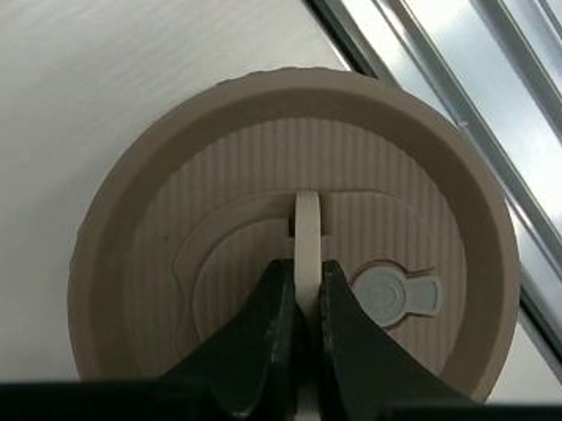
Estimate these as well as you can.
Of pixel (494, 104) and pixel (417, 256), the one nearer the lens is pixel (417, 256).
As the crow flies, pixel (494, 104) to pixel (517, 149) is 1.9 cm.
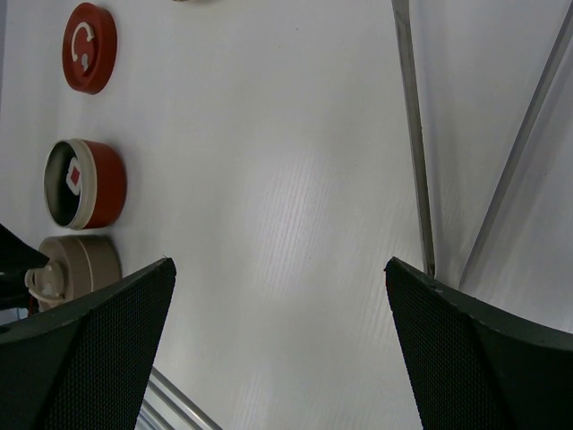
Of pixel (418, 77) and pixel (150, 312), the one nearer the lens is pixel (150, 312).
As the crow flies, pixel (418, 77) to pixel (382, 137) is 4.5 cm.
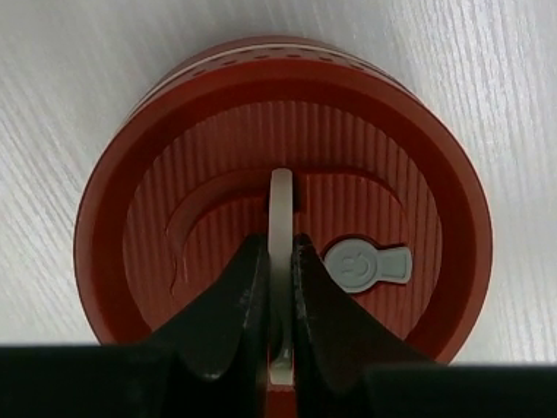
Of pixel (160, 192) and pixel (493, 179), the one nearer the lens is pixel (160, 192).
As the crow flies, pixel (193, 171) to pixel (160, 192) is 1.1 cm.
